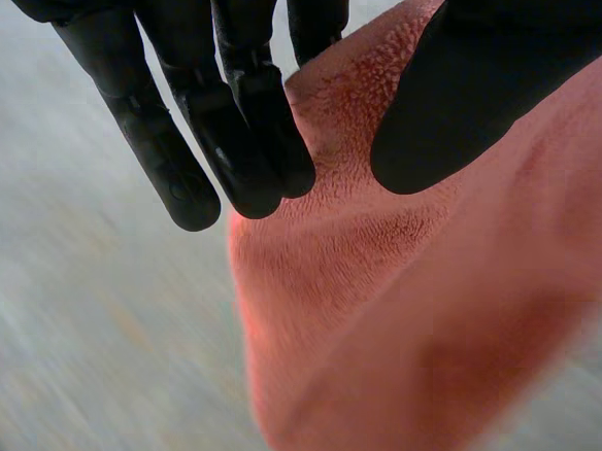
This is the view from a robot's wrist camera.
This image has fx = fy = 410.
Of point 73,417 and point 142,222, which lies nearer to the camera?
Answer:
Point 73,417.
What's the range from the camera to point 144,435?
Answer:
50.2 cm.
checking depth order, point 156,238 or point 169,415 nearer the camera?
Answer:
Point 169,415.
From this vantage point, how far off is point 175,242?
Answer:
58.8 cm.
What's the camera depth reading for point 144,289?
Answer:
56.7 cm.
